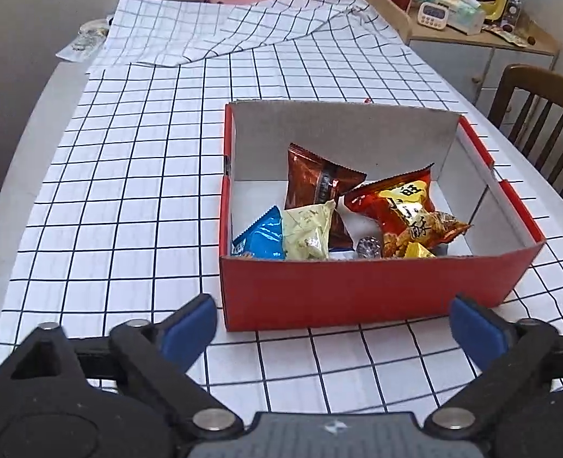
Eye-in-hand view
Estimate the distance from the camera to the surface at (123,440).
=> About 2.2 inches.
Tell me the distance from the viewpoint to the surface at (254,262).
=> 11.0 inches from the camera.
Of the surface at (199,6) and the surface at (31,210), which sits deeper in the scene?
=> The surface at (199,6) is deeper.
